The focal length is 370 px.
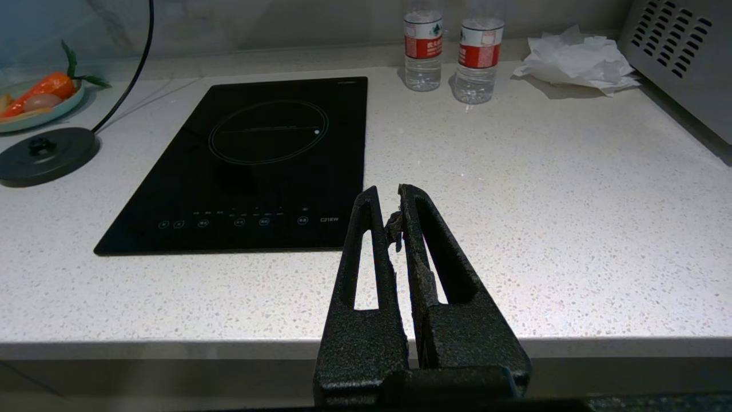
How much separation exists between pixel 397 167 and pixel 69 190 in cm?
46.1

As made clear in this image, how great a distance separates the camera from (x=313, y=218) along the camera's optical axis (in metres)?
0.434

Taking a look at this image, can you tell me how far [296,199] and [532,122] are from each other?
37.3cm

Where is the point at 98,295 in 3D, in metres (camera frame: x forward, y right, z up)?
(0.381, -0.283, -0.092)

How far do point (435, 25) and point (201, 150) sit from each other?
414 mm

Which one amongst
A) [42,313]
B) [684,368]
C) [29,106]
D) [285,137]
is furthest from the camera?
[29,106]

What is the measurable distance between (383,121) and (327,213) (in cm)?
22.2

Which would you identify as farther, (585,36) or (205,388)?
(585,36)

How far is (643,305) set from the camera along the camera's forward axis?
0.335 meters

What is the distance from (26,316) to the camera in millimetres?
370

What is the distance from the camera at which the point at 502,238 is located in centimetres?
40.1

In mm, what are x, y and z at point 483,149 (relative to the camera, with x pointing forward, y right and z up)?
(517, 162, 82)

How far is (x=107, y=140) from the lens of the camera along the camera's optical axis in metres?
0.605

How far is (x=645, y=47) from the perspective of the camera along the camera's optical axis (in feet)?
1.948

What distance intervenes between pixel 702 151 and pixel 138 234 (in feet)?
2.389

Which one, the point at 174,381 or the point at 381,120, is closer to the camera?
the point at 174,381

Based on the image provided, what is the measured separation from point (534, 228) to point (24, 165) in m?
0.709

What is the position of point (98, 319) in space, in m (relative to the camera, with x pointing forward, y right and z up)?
(0.360, -0.267, -0.111)

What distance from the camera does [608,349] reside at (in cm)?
32.7

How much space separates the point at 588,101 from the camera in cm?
59.2

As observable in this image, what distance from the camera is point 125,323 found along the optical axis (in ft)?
1.165

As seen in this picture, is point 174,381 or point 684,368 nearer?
point 684,368

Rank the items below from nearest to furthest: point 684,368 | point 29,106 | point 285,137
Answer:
point 684,368 → point 285,137 → point 29,106
